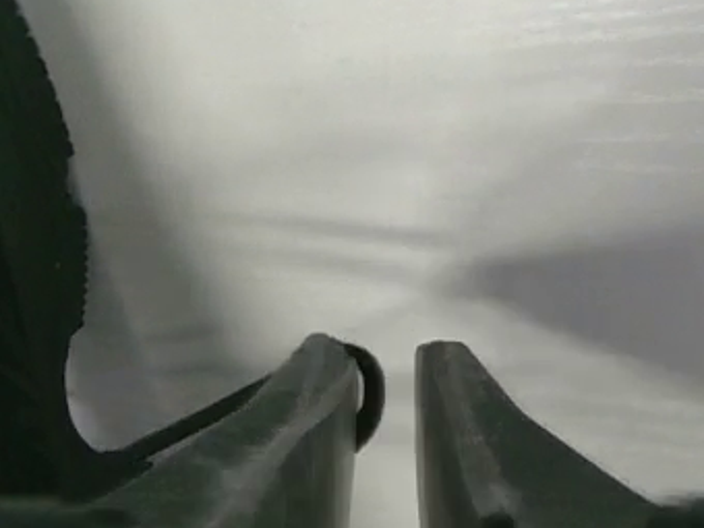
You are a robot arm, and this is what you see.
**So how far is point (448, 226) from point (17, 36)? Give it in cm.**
11.8 cm or so.

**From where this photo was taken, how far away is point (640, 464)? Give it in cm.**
15.8 cm, roughly.

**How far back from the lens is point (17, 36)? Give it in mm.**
It's 212 mm away.

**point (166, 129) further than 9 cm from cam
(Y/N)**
Y

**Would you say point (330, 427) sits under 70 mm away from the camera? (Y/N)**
N

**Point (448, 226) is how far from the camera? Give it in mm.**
Estimated at 162 mm.

